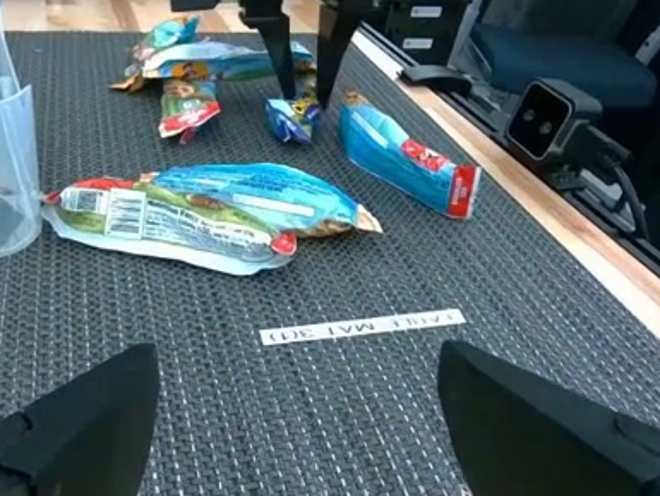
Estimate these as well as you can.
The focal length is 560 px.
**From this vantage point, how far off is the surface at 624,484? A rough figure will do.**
6cm.

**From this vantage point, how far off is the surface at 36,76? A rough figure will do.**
42cm.

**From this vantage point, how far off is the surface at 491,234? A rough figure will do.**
35cm.

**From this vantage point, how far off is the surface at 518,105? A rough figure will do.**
43cm.

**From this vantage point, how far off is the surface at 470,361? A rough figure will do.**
10cm.

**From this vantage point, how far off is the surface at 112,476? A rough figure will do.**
8cm.

